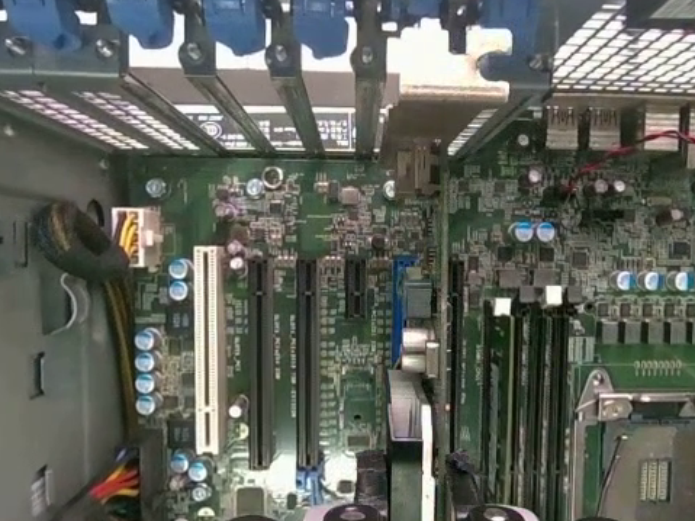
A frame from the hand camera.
<question>Does the surface at x=631, y=147 sit beyond the 10 cm mark from the camera? Yes or no?</question>
<answer>yes</answer>
<question>In this picture, how far from the camera is the thin green gpu card at pixel x=406, y=473? Answer in a sentence.</question>
<answer>The thin green gpu card at pixel x=406, y=473 appears at a camera distance of 12.9 cm.</answer>
<question>I want to know how far the thin green gpu card at pixel x=406, y=473 is from the green motherboard at pixel x=332, y=360. Reply in plain English.</question>
<answer>Straight-line distance, the thin green gpu card at pixel x=406, y=473 to the green motherboard at pixel x=332, y=360: 12.0 cm.</answer>
<question>How far into the scene is the green motherboard at pixel x=332, y=360, counting from the camera? Answer in a sentence.</question>
<answer>The green motherboard at pixel x=332, y=360 has a depth from the camera of 24.7 cm.</answer>
<question>distance camera the surface at x=486, y=145
Answer in a sentence.</question>
<answer>From the viewpoint of this photo, the surface at x=486, y=145 is 24.5 cm away.</answer>
<question>the depth at the surface at x=317, y=74? Answer in a sentence.</question>
<answer>From the lens, the surface at x=317, y=74 is about 14.5 cm away.</answer>
<question>Can you see whether the surface at x=163, y=13 or the surface at x=289, y=185 is farther from the camera? Answer in a sentence.</question>
<answer>From the camera's viewpoint, the farther of the surface at x=163, y=13 and the surface at x=289, y=185 is the surface at x=289, y=185.</answer>
<question>What depth does the camera see the surface at x=231, y=93 at? Answer in a sentence.</question>
<answer>The surface at x=231, y=93 has a depth from the camera of 16.0 cm.</answer>
